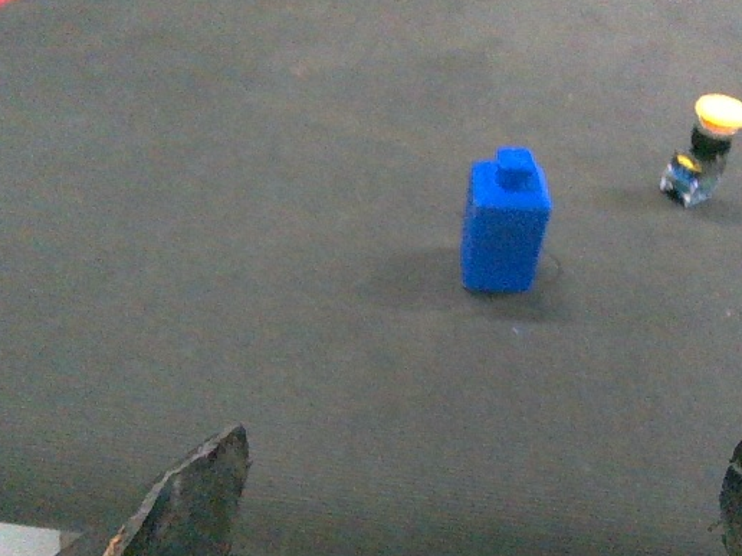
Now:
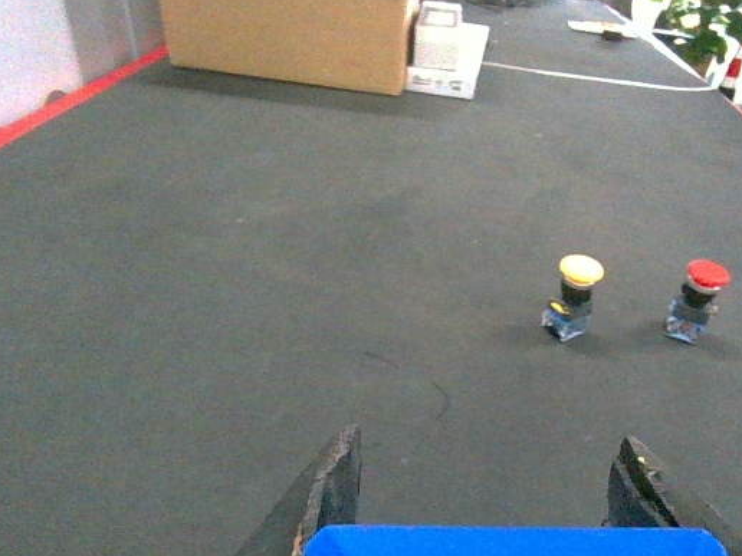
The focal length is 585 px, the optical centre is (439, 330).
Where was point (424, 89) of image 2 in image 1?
out of view
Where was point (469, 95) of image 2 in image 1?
out of view
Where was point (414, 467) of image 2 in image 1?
[527, 338]
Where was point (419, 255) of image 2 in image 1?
[506, 110]
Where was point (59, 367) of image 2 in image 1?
[107, 220]
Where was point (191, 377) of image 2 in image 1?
[258, 234]
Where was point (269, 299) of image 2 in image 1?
[339, 153]
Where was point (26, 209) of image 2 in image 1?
[56, 55]
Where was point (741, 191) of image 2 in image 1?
out of view
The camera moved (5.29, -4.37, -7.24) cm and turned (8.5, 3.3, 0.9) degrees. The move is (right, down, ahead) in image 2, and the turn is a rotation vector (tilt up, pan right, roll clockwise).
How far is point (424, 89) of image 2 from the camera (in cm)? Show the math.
Same point in image 1: out of view, so can't triangulate
Estimated depth ≈ 117.0 cm
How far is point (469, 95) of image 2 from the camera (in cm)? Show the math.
Same point in image 1: out of view, so can't triangulate
Estimated depth ≈ 117.9 cm
